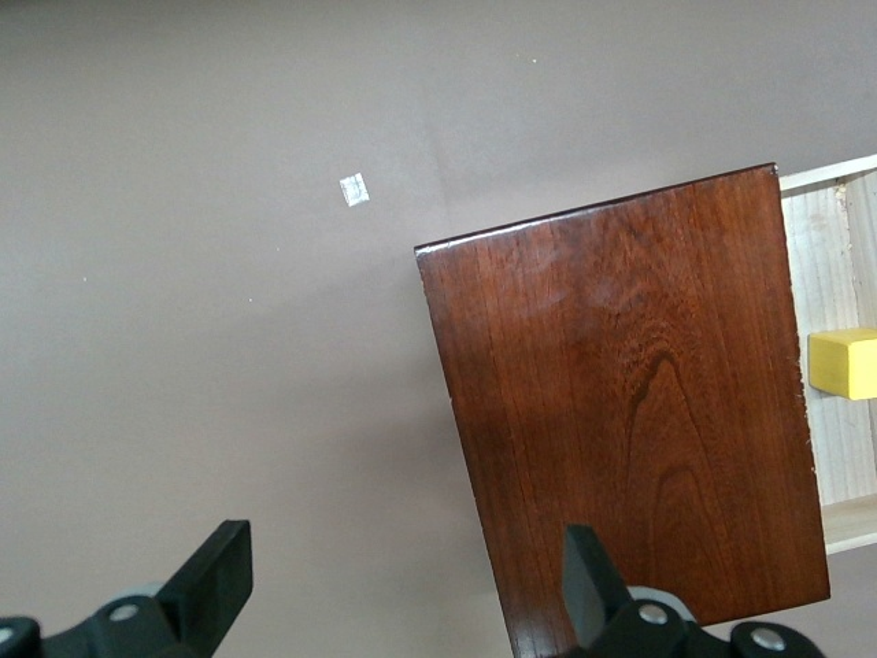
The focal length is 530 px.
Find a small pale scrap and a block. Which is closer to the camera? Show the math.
Small pale scrap: at (354, 191), depth ≈ 56.4 cm
Block: at (844, 352), depth ≈ 43.3 cm
Comparison: 43.3 < 56.4
Closer: block
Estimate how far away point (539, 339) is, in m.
0.379
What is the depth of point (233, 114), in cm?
55.0
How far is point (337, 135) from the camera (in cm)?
55.4
